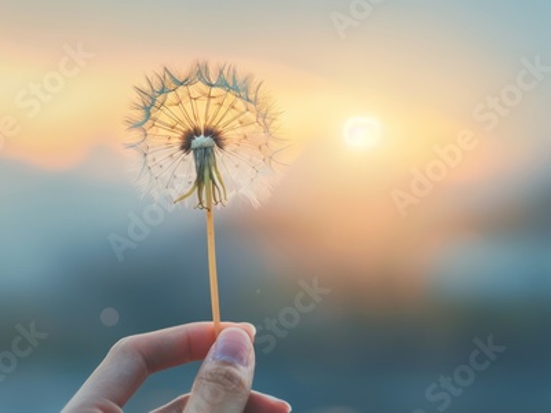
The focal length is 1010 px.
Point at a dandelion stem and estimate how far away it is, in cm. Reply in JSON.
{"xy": [212, 260], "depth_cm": 34.3}
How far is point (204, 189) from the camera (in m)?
0.36
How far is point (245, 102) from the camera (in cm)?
36.8
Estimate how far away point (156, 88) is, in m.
0.37
